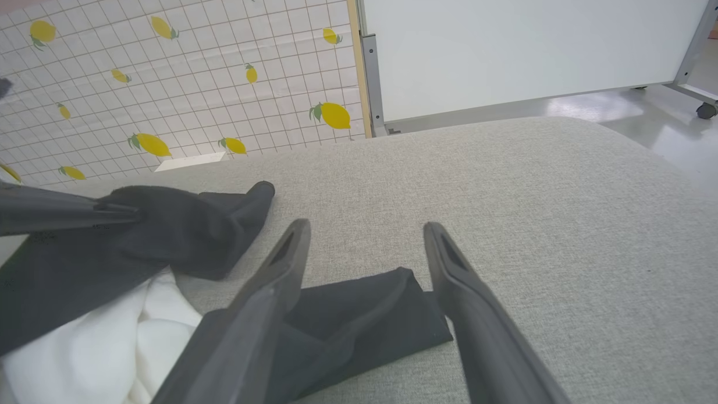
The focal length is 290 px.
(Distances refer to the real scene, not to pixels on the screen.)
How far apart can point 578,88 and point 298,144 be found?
3.162ft

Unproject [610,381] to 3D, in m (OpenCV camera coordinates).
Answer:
(0.132, 0.094, 0.144)

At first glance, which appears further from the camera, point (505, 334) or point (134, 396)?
point (134, 396)

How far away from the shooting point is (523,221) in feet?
0.76

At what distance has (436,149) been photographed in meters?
0.33

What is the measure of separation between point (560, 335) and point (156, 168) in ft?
3.52

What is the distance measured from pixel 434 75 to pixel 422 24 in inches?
6.25

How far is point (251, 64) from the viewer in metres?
0.72

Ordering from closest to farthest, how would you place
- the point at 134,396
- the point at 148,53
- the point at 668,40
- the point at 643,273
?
the point at 134,396
the point at 643,273
the point at 148,53
the point at 668,40

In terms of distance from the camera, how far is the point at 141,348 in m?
0.16

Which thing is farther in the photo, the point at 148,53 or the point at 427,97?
the point at 427,97

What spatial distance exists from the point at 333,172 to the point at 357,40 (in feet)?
1.73

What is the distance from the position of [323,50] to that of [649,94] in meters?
1.22

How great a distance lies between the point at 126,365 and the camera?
15.2 centimetres

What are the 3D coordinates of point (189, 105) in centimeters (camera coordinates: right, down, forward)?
(-47.3, -27.1, 78.4)

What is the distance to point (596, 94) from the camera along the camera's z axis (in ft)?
3.53

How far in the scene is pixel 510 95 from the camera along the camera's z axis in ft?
3.18

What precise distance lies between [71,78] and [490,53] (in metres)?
1.19

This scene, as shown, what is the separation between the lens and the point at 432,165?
307mm

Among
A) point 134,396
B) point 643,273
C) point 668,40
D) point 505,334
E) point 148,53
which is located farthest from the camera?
point 668,40

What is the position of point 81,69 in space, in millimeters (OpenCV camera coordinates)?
(-729, -348, 705)

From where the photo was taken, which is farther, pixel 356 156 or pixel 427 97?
pixel 427 97

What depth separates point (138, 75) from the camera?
2.378ft
